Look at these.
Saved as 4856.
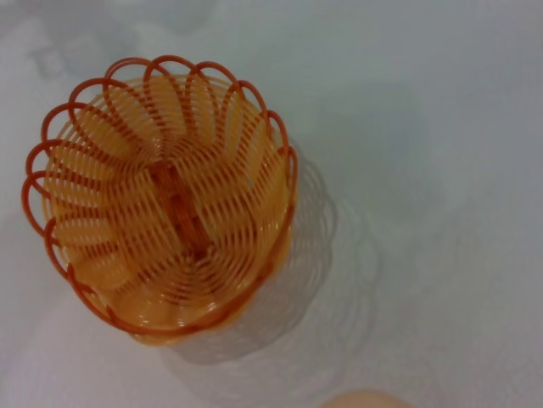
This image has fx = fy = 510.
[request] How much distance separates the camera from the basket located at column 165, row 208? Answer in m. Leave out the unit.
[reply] 0.296
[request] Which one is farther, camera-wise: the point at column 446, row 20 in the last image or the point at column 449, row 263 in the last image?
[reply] point at column 446, row 20 in the last image
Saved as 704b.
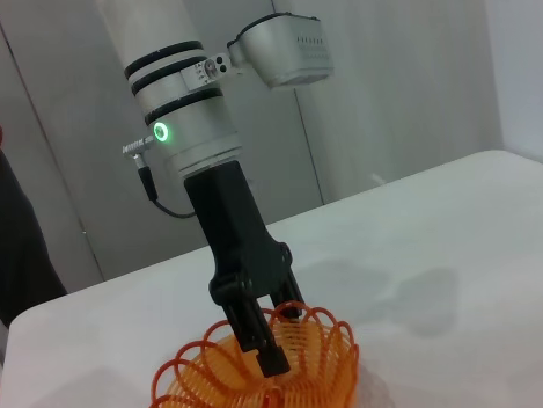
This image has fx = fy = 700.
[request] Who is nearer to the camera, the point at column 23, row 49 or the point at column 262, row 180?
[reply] point at column 23, row 49
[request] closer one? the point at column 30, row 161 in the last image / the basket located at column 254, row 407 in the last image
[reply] basket located at column 254, row 407 in the last image
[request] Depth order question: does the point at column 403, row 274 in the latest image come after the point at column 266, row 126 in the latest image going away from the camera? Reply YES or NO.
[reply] NO
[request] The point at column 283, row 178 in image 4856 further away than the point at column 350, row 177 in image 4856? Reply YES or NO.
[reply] NO
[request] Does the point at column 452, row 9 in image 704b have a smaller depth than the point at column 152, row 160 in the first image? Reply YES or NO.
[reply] NO
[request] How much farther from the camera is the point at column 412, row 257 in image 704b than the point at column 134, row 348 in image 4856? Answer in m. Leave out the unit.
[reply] 0.387
